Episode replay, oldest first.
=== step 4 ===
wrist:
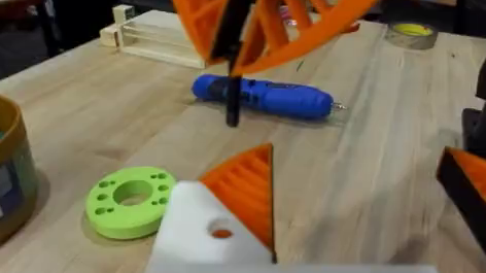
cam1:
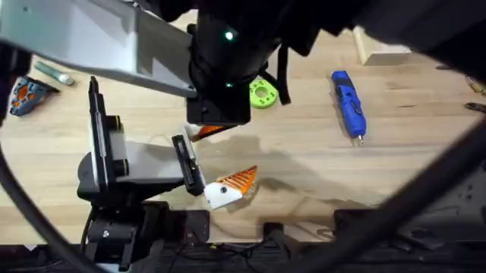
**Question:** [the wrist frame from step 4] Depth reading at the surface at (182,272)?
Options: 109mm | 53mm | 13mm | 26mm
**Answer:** 109mm

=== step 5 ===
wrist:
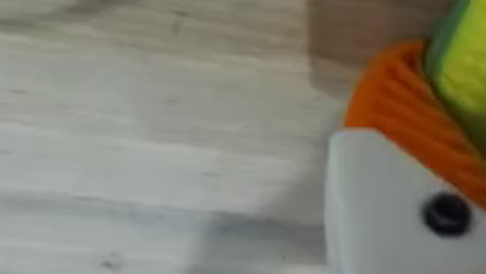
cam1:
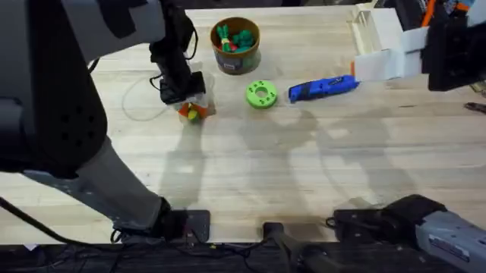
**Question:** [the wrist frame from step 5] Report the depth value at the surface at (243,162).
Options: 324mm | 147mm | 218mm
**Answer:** 218mm

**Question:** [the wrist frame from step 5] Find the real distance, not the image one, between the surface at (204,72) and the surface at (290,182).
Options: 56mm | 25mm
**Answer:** 56mm

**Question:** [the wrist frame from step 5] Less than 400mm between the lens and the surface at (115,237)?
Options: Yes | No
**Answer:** Yes

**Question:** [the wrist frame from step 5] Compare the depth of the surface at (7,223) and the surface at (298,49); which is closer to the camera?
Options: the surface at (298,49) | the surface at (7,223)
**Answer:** the surface at (298,49)

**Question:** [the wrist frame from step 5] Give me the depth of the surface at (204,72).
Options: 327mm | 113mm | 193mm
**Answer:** 193mm

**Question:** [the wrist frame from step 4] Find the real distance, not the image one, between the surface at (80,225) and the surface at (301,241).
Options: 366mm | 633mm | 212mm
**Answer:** 212mm

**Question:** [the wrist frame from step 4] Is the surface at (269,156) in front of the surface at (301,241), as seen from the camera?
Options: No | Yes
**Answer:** Yes

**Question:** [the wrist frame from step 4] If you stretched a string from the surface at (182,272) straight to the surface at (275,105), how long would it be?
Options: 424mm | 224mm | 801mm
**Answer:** 424mm

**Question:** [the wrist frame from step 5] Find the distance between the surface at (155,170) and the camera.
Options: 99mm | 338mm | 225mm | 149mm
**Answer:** 225mm

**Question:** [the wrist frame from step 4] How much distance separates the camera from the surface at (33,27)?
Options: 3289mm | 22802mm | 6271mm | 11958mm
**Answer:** 3289mm

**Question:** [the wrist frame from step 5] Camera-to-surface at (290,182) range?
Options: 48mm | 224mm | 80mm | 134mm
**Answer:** 224mm

